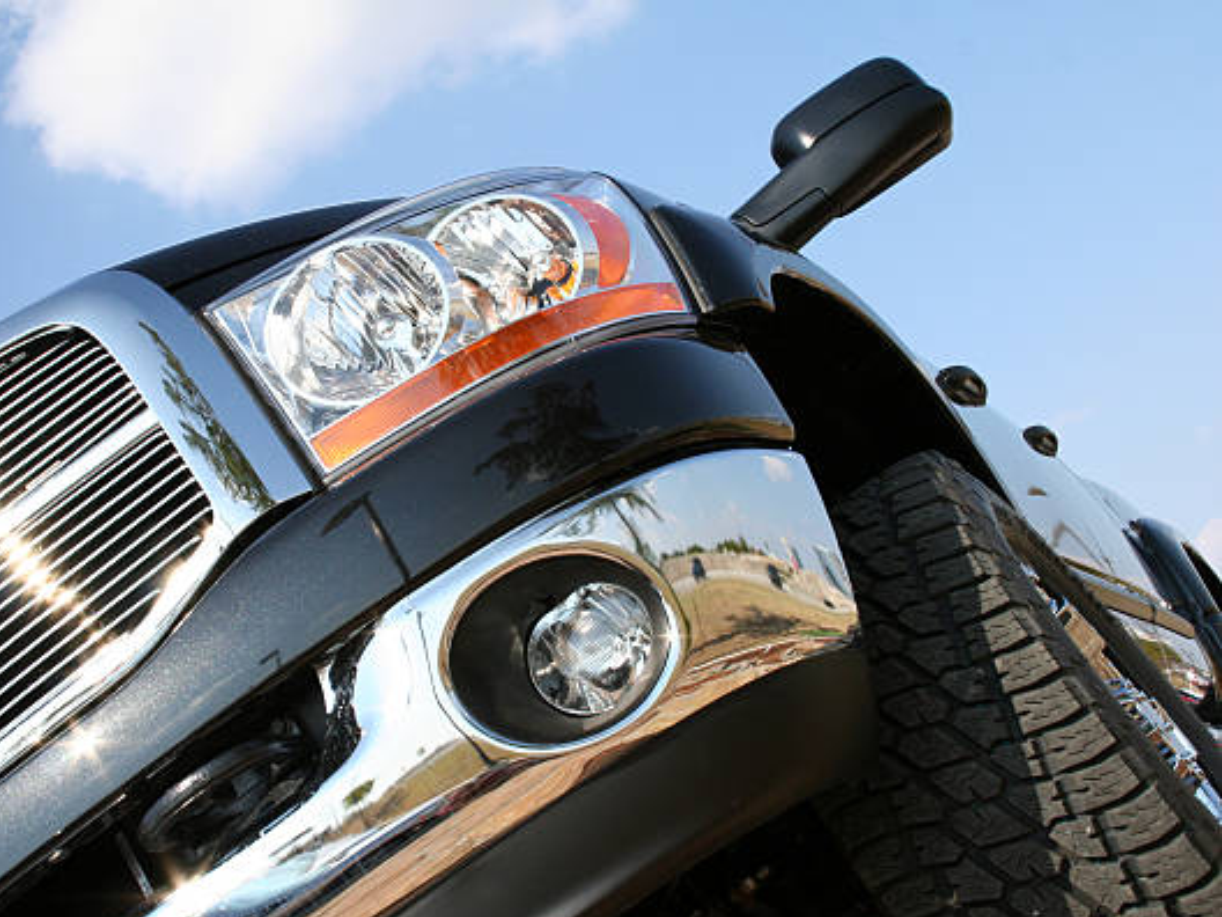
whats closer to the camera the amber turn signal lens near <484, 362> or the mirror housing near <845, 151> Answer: The amber turn signal lens.
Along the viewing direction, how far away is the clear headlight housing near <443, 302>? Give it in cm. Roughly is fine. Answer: 179 cm.
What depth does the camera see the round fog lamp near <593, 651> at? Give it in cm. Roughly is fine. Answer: 168 cm.
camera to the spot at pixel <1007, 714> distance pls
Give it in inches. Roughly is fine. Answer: 74 in.
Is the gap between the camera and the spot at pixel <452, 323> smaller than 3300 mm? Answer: Yes.
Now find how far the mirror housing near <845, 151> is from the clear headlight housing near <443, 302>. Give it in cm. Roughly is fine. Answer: 76 cm.
